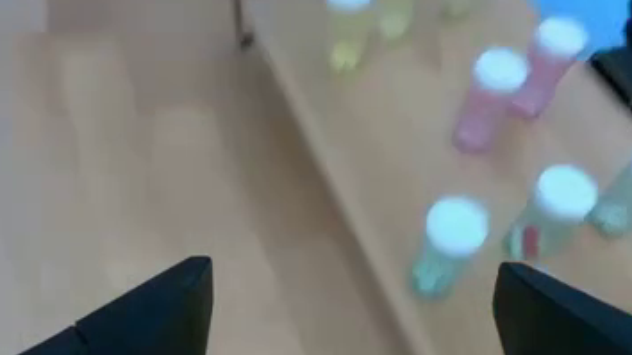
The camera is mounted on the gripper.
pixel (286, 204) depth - 37.9 cm
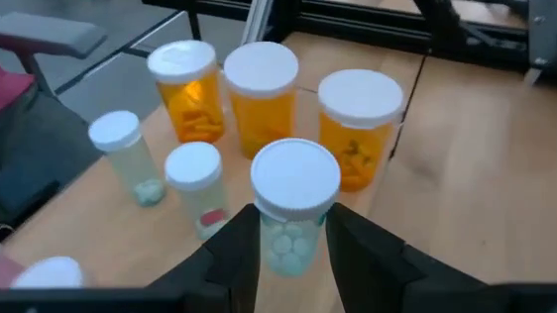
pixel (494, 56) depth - 37.3 cm
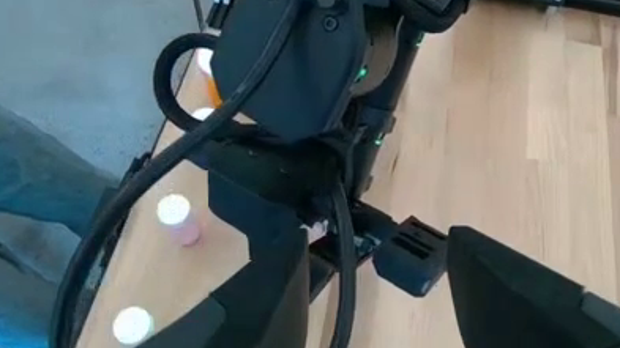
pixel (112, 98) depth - 158.6 cm
